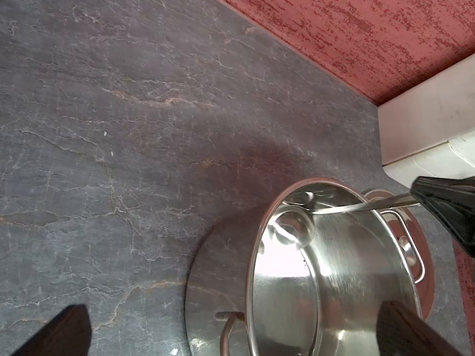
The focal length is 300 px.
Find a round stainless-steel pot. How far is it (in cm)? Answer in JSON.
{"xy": [295, 275], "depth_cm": 49.9}
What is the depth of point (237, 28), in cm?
64.2
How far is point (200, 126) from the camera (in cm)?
50.7
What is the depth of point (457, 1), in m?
0.594
